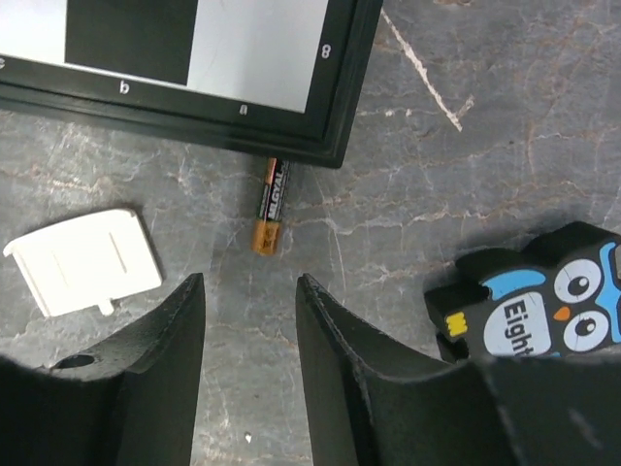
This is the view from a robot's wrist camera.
- the black owl eraser at [534, 296] / the white battery cover at [83, 260] distance (millimeters): 169
- the white battery cover at [83, 260] width (millimeters): 51
